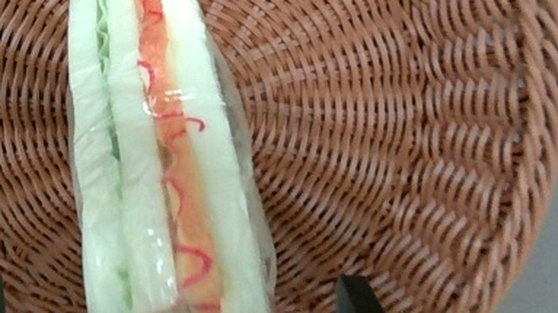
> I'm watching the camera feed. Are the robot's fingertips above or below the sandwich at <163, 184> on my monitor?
Below.
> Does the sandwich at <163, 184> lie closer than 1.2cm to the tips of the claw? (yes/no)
No.
